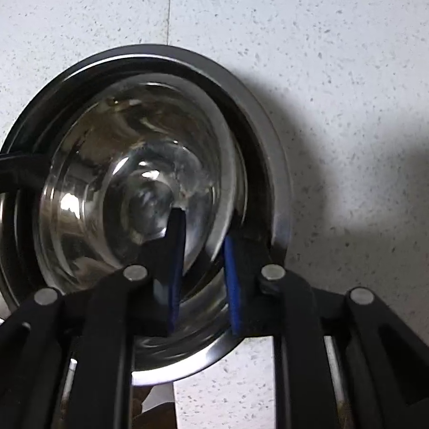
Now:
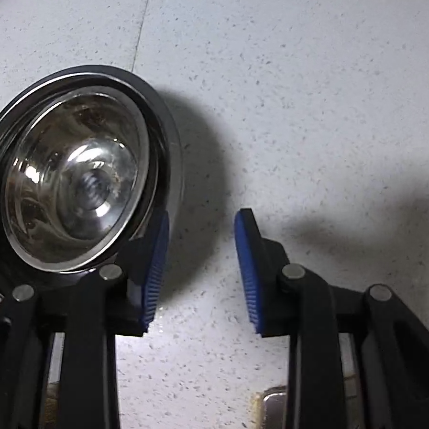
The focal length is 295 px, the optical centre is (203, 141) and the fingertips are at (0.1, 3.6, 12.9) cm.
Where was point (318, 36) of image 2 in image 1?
[374, 0]
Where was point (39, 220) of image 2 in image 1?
[87, 257]
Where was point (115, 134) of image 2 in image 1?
[176, 134]
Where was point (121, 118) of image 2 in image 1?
[186, 114]
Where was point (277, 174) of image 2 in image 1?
[356, 163]
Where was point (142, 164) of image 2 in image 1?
[225, 172]
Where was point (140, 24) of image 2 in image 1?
out of view
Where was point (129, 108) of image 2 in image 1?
[198, 100]
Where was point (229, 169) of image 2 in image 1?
[303, 161]
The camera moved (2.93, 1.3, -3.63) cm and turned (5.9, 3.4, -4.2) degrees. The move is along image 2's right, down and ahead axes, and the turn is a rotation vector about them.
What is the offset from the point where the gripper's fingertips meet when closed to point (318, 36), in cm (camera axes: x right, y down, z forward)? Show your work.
In image 1: (374, 0)
Lens distortion: too large to triangulate
Depth ≈ 24.8 cm
Right of the camera ≈ 10.8 cm
Down from the camera ≈ -9.8 cm
Offset = (right, down, depth) − fingertips = (10.8, -9.8, 24.8) − (0.1, 3.6, 12.9) = (10.7, -13.4, 11.9) cm
Between the fingers? no
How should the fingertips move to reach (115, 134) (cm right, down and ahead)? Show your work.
In image 1: (176, 134)
Lens distortion: too large to triangulate
Depth ≈ 20.2 cm
Right of the camera ≈ -6.2 cm
Down from the camera ≈ -0.5 cm
Offset = (right, down, depth) − fingertips = (-6.2, -0.5, 20.2) − (0.1, 3.6, 12.9) = (-6.3, -4.1, 7.3) cm
Between the fingers? no
